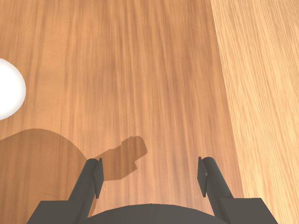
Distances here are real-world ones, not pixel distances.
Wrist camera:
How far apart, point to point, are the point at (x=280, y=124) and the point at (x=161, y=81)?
approximately 97.4 cm
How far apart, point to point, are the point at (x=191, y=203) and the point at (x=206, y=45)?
approximately 17.9 cm
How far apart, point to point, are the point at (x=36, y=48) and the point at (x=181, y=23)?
approximately 16.5 cm
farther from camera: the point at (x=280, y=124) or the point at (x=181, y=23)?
the point at (x=280, y=124)
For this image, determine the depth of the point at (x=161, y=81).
approximately 25.2 cm
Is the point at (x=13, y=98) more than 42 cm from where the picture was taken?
no
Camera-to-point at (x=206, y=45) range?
approximately 28.2 cm
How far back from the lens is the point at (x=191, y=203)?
approximately 21.9 cm
